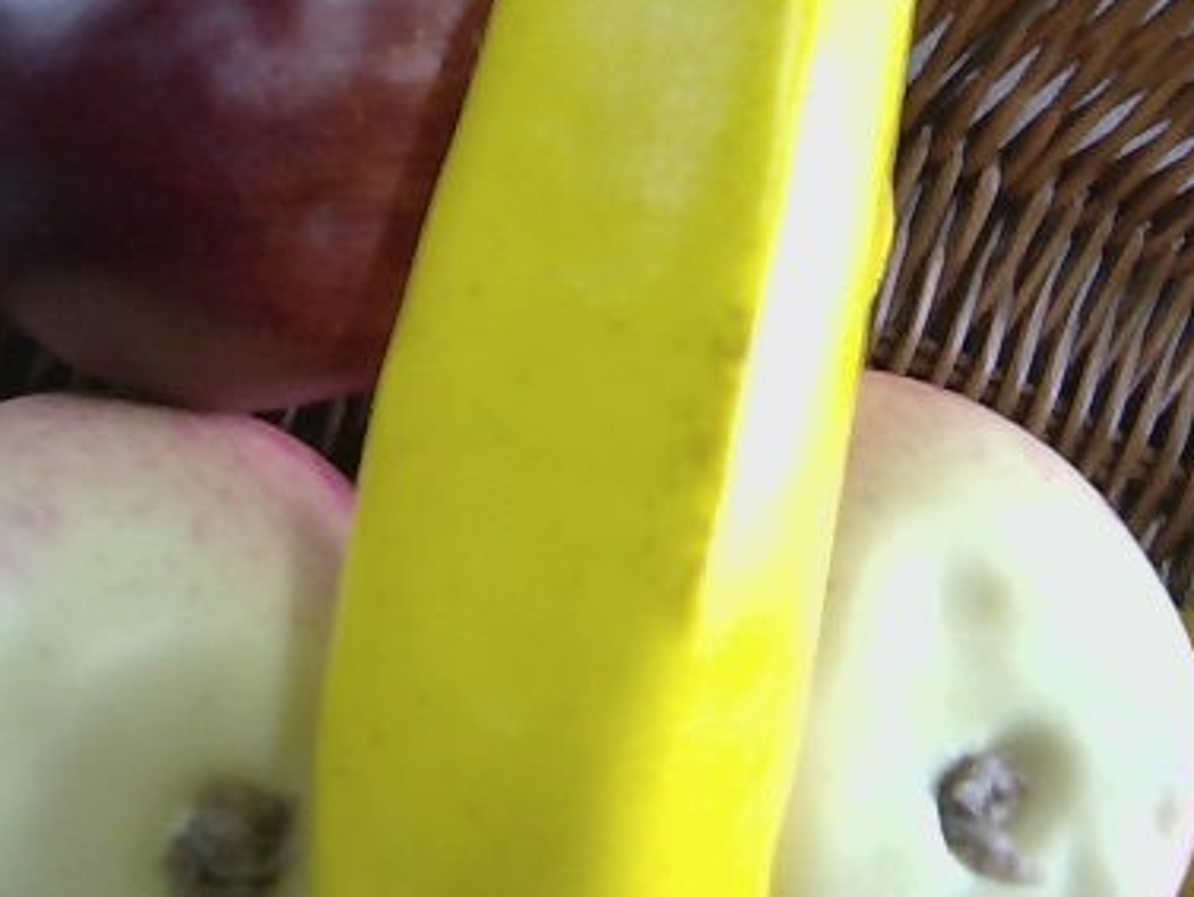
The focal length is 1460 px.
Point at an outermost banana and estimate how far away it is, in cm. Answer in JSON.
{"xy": [565, 698], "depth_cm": 11.7}
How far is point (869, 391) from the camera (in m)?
0.17
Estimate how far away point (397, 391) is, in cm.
13.4
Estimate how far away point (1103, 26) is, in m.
0.20
